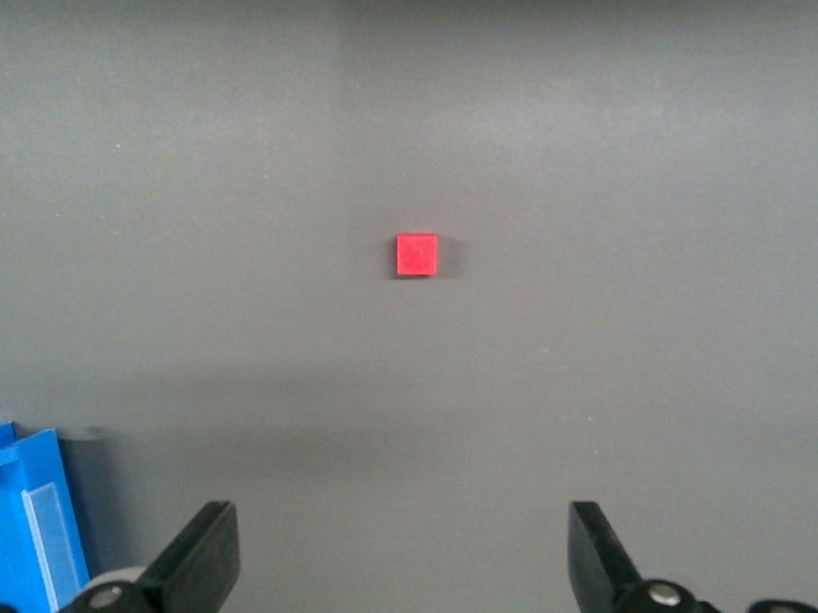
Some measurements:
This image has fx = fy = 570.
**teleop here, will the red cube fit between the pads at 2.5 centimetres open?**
Nope

